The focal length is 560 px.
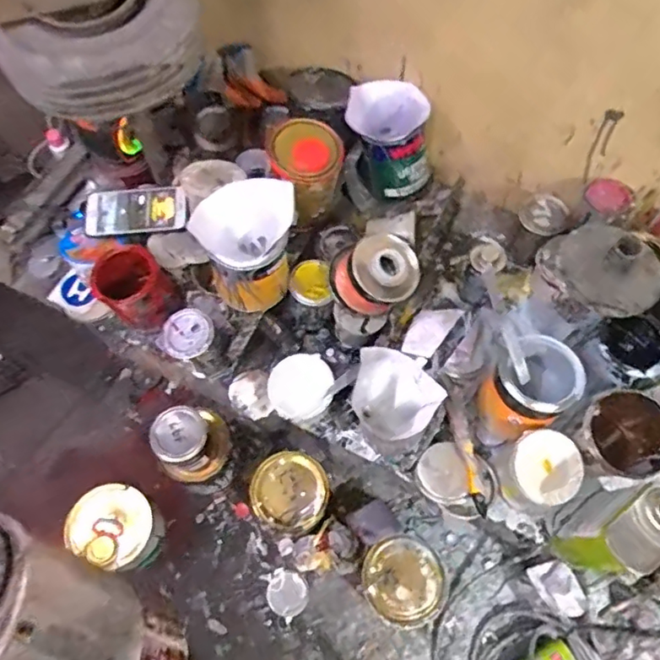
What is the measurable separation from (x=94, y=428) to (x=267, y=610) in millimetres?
627

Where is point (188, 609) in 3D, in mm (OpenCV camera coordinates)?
(-328, 649, 1288)

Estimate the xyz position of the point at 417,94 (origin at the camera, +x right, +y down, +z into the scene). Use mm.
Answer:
(137, -371, 873)

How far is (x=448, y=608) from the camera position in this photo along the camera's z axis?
1.273 meters

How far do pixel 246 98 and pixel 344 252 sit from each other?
0.370m

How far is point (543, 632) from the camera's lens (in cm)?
121.1

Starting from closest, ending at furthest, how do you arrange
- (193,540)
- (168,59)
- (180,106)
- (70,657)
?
(70,657)
(168,59)
(180,106)
(193,540)

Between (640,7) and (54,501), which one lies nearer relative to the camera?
(640,7)

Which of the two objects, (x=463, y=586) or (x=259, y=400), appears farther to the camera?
(x=463, y=586)

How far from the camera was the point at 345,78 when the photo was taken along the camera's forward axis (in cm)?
91.8

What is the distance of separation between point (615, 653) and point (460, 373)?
870 mm

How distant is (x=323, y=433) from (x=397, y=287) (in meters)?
0.256

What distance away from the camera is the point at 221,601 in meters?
1.299

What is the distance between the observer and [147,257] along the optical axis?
824 millimetres

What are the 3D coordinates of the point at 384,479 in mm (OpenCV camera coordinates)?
(135, 371, 1377)

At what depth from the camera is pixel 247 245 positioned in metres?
0.756

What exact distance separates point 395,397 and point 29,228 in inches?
26.31

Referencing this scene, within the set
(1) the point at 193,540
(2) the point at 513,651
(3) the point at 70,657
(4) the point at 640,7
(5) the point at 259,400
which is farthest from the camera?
(1) the point at 193,540

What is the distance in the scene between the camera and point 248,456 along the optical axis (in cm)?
138.2

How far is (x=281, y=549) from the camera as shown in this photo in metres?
1.331

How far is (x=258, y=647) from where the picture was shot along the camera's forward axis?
1253 mm

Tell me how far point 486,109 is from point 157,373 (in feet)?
3.465

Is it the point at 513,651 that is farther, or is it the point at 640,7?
the point at 513,651
